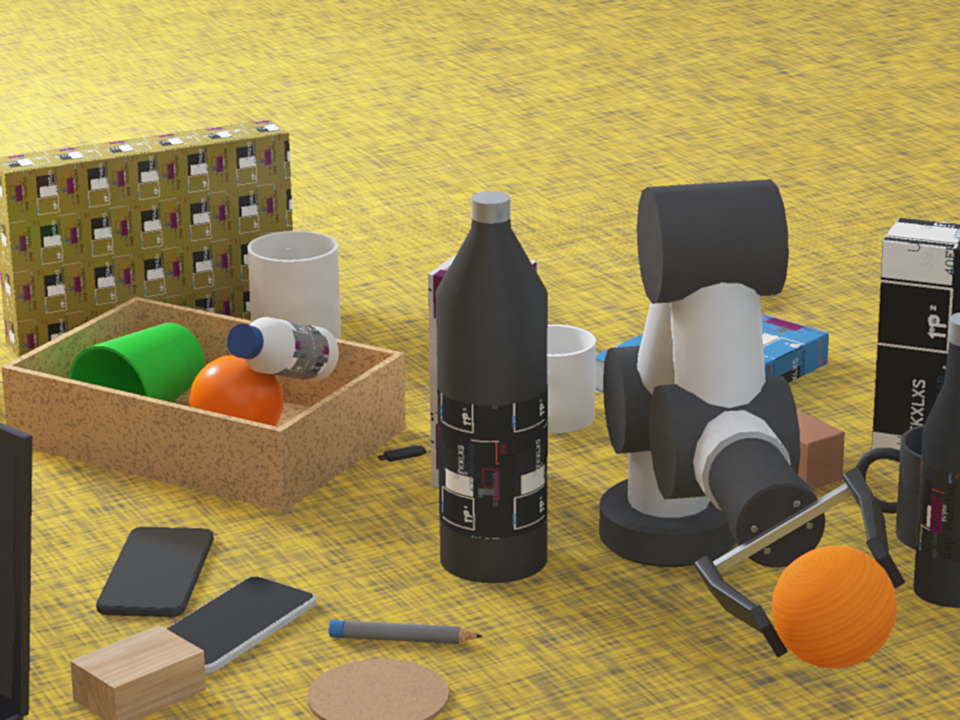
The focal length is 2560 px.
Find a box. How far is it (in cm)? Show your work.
Location: (137, 225)
Opposite edges: (133, 138), (156, 300)
Apparent span = √((156 - 133)² + (300 - 138)²) = 164 px
True span ≈ 16.2 cm
Depth = focal length × true span / apparent span = 2560 × 16.2 / 164 = 252.9 cm
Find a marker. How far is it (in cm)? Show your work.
Location: (400, 632)
Opposite edges: (329, 628), (482, 636)
Apparent span = √((482 - 329)² + (636 - 628)²) = 153 px
True span ≈ 11.8 cm
Depth = focal length × true span / apparent span = 2560 × 11.8 / 153 = 197.4 cm
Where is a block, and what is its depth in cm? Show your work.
Location: (138, 675)
Opposite edges: (76, 700), (202, 650)
Apparent span = √((202 - 76)² + (700 - 650)²) = 136 px
True span ≈ 9.9 cm
Depth = focal length × true span / apparent span = 2560 × 9.9 / 136 = 186.4 cm
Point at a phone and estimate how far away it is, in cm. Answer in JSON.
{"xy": [155, 572], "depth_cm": 205.7}
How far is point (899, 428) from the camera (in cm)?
226.9
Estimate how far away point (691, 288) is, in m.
1.877
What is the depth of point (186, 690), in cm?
188.3
